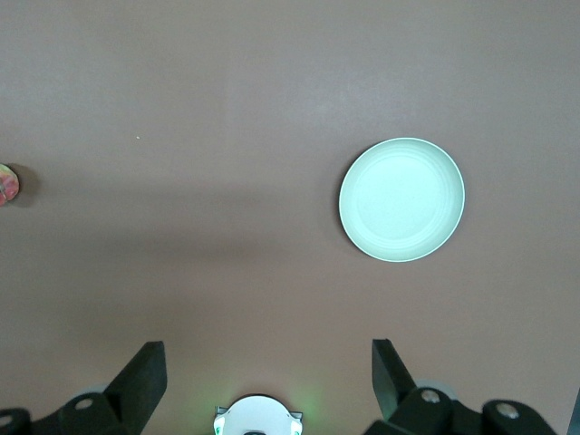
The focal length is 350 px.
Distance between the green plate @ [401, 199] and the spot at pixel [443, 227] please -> A string stretched from the green plate @ [401, 199] to the spot at pixel [443, 227] would measure 9.2 cm.
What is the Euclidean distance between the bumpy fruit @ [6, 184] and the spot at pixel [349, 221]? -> A straight line from the bumpy fruit @ [6, 184] to the spot at pixel [349, 221] would be 60.8 cm long.
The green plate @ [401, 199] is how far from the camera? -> The camera depth at the green plate @ [401, 199] is 63.7 cm.
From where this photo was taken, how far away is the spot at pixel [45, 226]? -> From the viewpoint of this photo, the spot at pixel [45, 226] is 65.2 cm away.
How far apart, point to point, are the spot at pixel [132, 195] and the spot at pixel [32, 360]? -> Going straight from the spot at pixel [132, 195] to the spot at pixel [32, 360] covers 42.1 cm.
